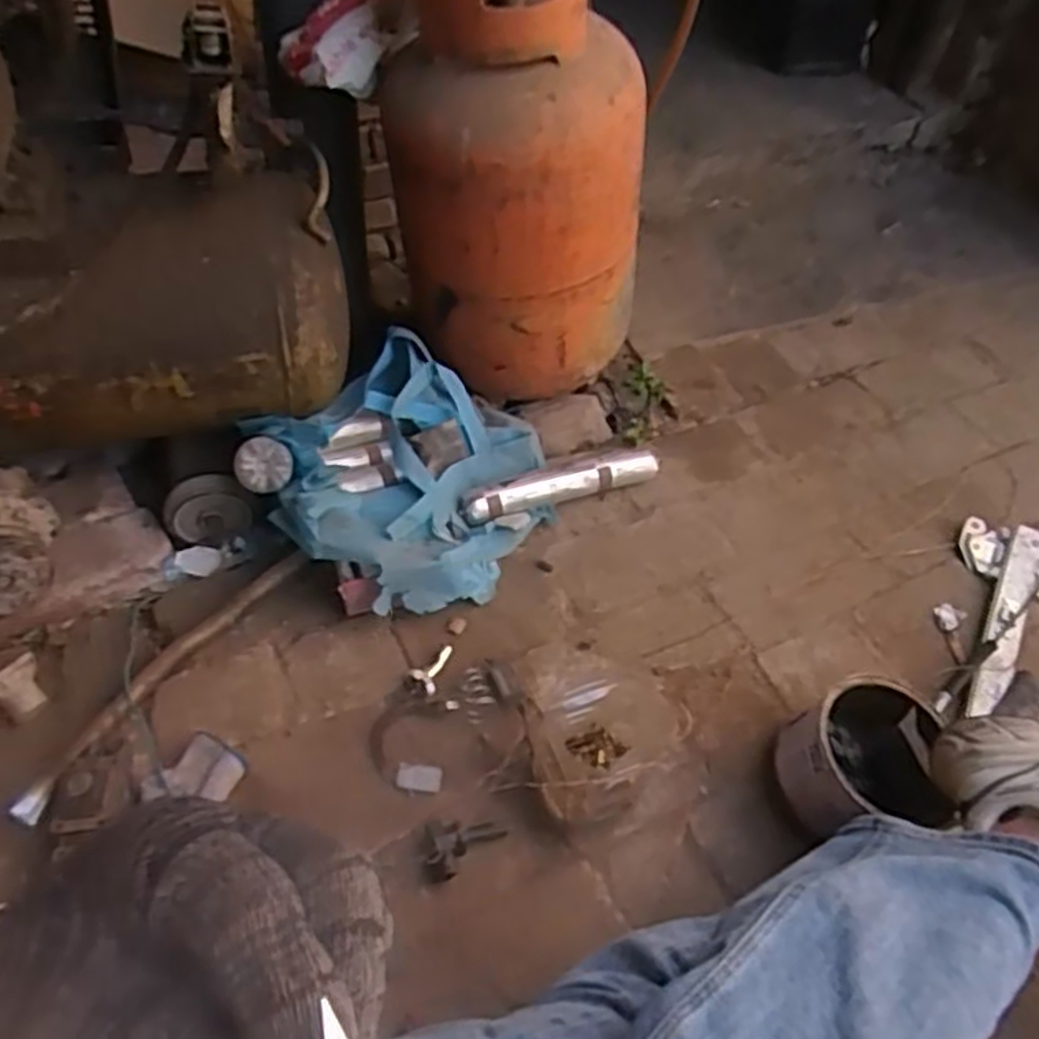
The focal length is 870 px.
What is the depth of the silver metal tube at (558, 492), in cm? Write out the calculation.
Edge pixels: (461, 510), (657, 458)
Real size ≈ 26.8 cm
Apparent size = √((657 − 461)² + (510 − 458)²) = 203 px
Depth = focal length × real size ÷ apparent size = 870 × 26.8 ÷ 203 = 114.9 cm
